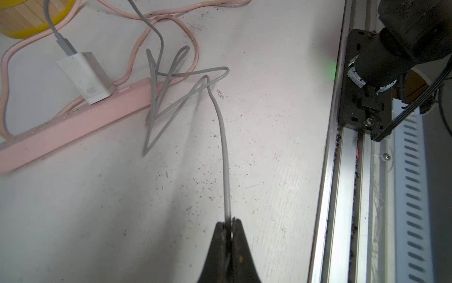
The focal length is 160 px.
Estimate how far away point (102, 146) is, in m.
0.24
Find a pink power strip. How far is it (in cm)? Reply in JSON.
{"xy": [61, 132], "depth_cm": 21.4}
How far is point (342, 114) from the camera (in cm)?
24.3
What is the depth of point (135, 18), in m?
0.34
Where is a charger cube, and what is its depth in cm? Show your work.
Position in the image: (85, 76)
Edges: (74, 85), (100, 66)
Size in pixels = √((100 - 74)² + (85 - 66)²) = 32 px
True size ≈ 4.1 cm
Distance = focal length · true size / size in pixels = 160 · 4.1 / 32 = 20.5 cm
